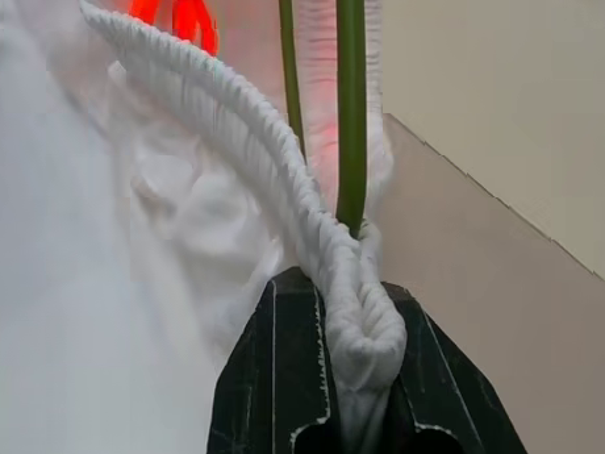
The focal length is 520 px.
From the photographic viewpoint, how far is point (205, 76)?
10.3cm

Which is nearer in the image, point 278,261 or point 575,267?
point 278,261

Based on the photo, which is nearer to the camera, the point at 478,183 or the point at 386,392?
the point at 386,392

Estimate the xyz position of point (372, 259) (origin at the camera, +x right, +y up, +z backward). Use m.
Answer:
(0.010, -0.005, -0.077)

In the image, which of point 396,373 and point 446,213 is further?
point 446,213

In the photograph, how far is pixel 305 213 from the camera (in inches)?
3.22

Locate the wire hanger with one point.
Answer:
[346, 90]

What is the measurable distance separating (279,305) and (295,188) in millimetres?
22

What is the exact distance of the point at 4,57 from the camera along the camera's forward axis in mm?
217

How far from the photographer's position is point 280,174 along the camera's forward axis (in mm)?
89

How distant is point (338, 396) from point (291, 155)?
1.62 inches

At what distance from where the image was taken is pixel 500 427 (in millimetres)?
59

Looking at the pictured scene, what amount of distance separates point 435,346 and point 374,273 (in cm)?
1.4

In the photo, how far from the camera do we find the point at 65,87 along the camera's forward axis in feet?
0.692

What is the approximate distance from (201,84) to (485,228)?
20.6cm

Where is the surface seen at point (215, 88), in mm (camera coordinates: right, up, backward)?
(-17, 27, -102)

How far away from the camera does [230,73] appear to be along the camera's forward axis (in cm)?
10.0

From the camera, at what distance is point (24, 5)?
225 mm
